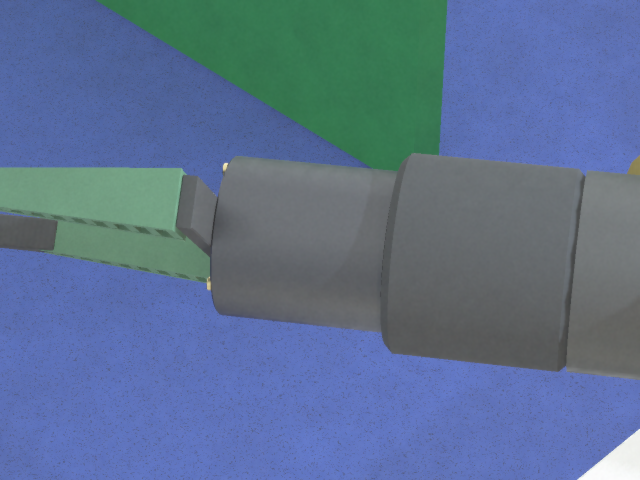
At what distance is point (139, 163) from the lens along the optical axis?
7.270ft

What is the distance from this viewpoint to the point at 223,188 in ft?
2.313

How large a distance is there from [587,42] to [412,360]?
2.013 feet

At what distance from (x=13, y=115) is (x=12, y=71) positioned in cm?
9.0

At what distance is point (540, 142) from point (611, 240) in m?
1.587

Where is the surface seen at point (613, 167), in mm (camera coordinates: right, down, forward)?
(332, -82, 2214)

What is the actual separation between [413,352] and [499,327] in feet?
0.125

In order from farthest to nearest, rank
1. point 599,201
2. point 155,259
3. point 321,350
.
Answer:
point 321,350 → point 155,259 → point 599,201

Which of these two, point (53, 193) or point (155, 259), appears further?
point (155, 259)

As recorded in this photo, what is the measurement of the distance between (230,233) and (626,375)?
0.150 m

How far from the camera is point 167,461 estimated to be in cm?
186.3

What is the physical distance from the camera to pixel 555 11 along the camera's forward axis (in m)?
2.457

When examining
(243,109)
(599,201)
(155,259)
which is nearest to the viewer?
(599,201)

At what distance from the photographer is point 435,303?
2.243ft

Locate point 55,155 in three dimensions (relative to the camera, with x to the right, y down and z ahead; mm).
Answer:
(-301, -96, 2227)

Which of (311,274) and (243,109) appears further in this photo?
(243,109)

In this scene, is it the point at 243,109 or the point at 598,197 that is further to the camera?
the point at 243,109

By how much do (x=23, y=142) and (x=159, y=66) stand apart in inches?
8.31

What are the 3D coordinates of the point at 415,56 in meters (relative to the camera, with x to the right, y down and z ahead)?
(0.100, -0.193, 2.057)

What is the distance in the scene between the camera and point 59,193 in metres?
0.682

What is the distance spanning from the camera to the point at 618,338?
677 mm

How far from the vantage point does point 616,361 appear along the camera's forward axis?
687 millimetres

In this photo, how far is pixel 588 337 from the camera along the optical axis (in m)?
0.679
